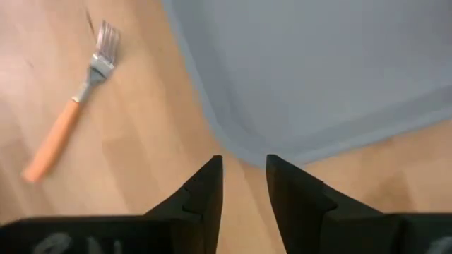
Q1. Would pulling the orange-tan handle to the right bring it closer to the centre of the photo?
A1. Yes

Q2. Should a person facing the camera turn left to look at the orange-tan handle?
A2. No

